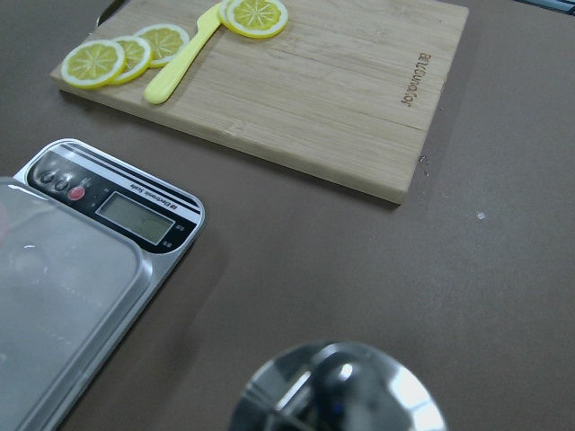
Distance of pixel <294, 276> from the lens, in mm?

About 286 mm

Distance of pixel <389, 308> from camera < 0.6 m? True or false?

True

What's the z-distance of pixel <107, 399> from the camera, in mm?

About 248 mm

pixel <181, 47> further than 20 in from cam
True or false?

False

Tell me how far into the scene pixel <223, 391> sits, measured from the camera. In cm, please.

About 24.9 cm

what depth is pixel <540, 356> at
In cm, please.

About 25.6 cm

